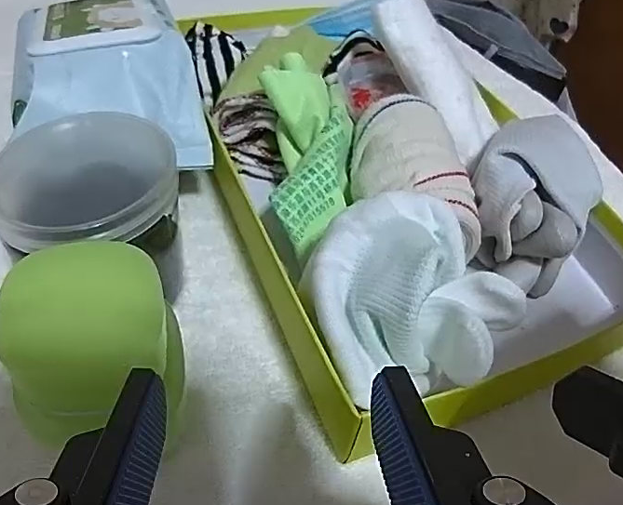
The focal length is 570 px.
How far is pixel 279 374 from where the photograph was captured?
202 mm

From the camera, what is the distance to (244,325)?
216 mm

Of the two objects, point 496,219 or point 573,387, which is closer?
point 573,387

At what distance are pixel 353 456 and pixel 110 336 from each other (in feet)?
0.286

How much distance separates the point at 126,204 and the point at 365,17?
0.225 meters

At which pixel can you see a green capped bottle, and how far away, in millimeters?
(81, 338), 136 millimeters

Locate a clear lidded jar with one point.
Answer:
(86, 184)

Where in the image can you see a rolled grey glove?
(537, 189)

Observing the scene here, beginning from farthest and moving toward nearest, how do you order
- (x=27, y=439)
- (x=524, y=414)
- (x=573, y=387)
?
(x=524, y=414) → (x=27, y=439) → (x=573, y=387)

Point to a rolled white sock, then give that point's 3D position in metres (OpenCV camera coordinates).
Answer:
(402, 286), at (0.028, 0.011, 0.177)

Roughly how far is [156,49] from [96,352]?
158 millimetres

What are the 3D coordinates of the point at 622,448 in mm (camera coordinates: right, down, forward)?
(67, 42, 105)

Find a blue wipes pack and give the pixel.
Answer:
(104, 68)

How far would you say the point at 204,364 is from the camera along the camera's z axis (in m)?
0.201

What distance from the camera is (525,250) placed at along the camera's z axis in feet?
0.704

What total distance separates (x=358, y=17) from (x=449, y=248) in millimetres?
204

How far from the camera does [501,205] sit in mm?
212

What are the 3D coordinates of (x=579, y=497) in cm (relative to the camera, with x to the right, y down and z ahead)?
(9.6, 8.6, 17.4)

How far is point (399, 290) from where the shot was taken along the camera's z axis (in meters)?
0.176

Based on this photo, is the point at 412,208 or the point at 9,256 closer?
the point at 412,208

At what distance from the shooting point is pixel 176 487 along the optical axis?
167 millimetres

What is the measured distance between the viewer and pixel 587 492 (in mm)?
176
